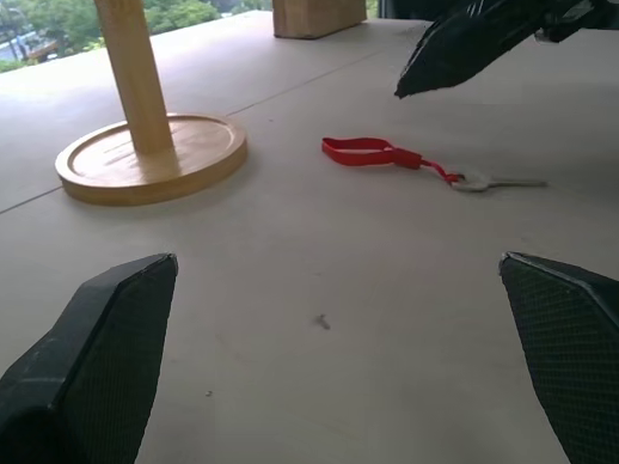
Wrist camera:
Question: Is the spot at (277, 303) at a shallower depth than the spot at (571, 404)? Return a boolean.
Answer: False

Question: The spot at (143, 126) and the spot at (226, 244): which of them is farther from the lens?
Answer: The spot at (143, 126)

Question: Which one is less deep in the scene, the spot at (95, 176) or the spot at (123, 429)?
Answer: The spot at (123, 429)

Question: Depth of the spot at (357, 128) from the viewer (centimetres)?
Answer: 33.7 cm

